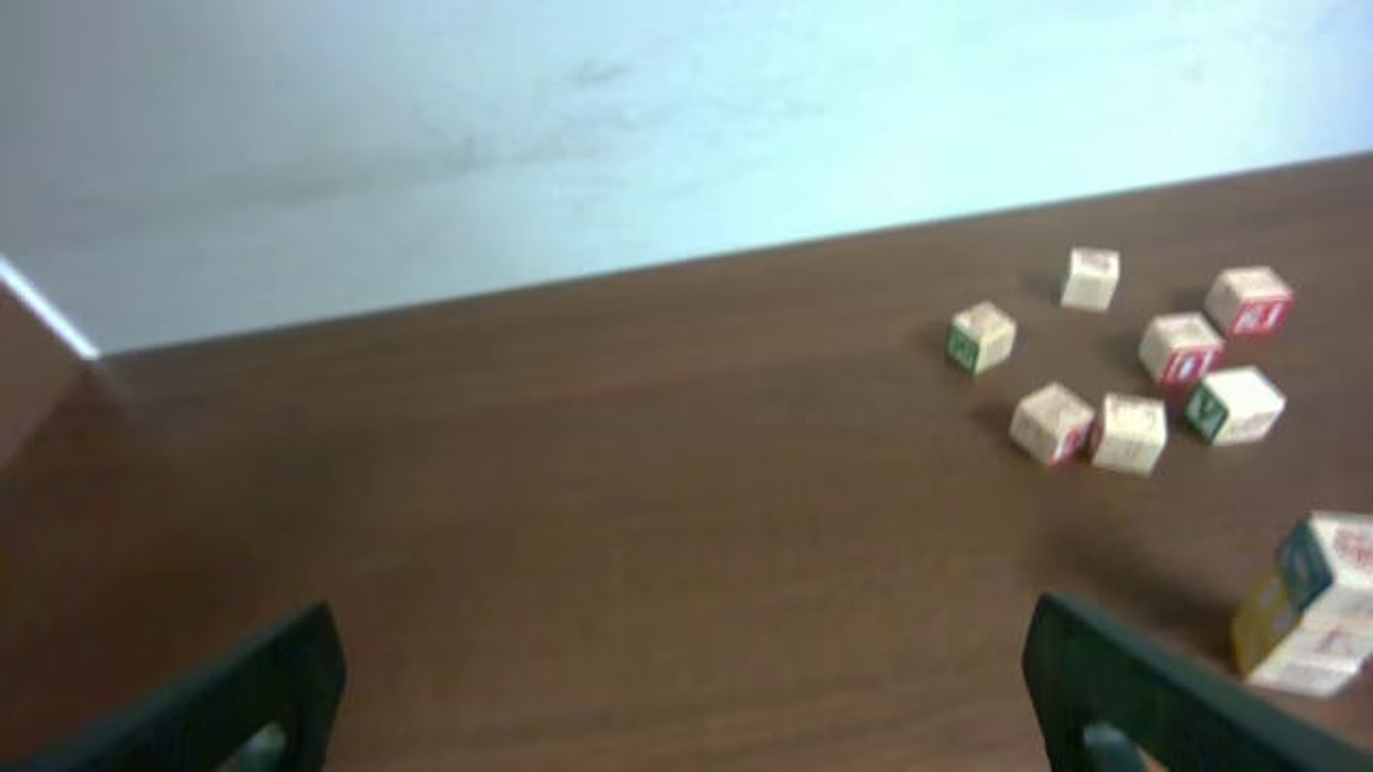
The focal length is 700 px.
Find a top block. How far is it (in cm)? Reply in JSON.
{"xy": [1251, 297], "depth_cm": 45.1}
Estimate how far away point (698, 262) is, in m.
0.621
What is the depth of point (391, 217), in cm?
57.4
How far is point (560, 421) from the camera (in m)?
0.505
